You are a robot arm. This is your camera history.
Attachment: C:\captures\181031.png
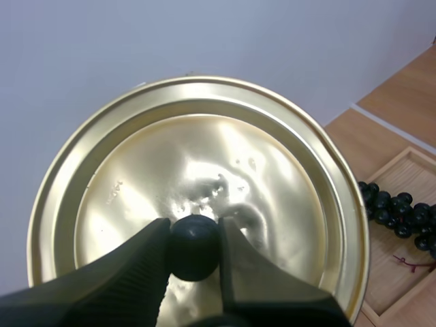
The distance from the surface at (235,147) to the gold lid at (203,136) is 19 mm.
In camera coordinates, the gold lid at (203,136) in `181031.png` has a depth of 151 mm.
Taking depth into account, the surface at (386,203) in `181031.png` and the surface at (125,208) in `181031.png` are 397 mm apart.
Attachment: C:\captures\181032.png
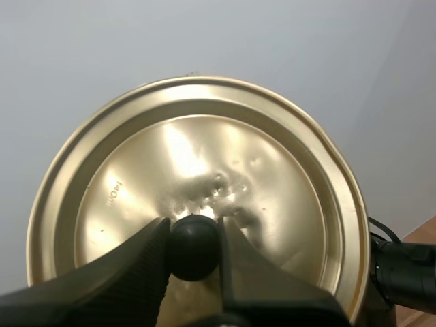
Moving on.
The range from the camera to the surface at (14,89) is 353 mm.
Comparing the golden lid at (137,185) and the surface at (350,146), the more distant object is the surface at (350,146).
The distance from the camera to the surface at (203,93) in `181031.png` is 145 mm.
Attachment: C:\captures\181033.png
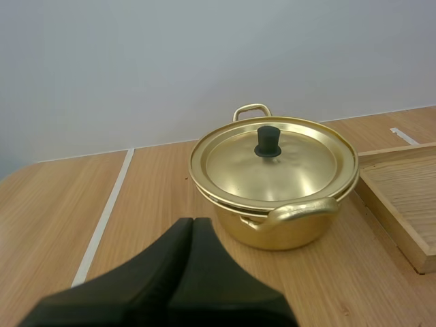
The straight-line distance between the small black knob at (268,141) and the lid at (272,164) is 23 mm.
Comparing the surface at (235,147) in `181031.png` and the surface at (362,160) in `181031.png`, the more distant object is the surface at (362,160) in `181031.png`.
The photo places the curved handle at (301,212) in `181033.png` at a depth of 185 mm.
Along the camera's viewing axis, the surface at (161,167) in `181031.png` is 149 mm out.
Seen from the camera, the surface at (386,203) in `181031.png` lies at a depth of 399 mm.
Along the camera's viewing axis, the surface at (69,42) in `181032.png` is 352 mm out.
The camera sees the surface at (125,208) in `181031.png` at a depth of 146 mm.
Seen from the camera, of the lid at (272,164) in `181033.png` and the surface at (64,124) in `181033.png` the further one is the surface at (64,124) in `181033.png`.
